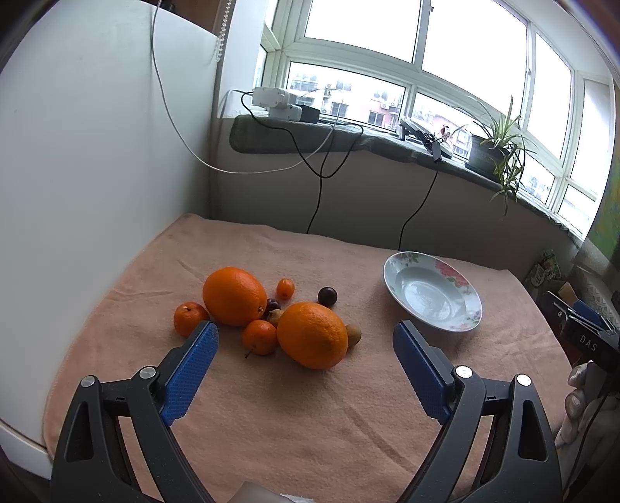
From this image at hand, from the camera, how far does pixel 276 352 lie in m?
0.24

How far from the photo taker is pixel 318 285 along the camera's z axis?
1.106ft

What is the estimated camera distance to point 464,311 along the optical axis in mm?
307

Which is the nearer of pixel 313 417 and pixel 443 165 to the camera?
pixel 313 417

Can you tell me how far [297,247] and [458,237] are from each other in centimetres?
49.2

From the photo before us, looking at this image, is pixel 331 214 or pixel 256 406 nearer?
pixel 256 406

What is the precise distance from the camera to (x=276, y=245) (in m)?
0.40

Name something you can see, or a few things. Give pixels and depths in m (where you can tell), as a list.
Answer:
- fruits (270, 307): 0.273 m
- bare plate (398, 286)

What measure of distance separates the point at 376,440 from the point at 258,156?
55.0cm

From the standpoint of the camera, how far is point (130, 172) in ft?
0.79

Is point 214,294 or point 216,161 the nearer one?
point 214,294

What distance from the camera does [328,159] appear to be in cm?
49.5

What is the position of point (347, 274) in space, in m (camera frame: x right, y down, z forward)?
(0.065, 0.027, 0.366)

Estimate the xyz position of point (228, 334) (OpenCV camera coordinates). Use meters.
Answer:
(-0.085, 0.085, 0.243)

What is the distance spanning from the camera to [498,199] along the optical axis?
20.09 inches

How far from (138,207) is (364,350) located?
364mm

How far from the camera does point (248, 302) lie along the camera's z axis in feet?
0.77

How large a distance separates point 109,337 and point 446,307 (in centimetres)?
47.0
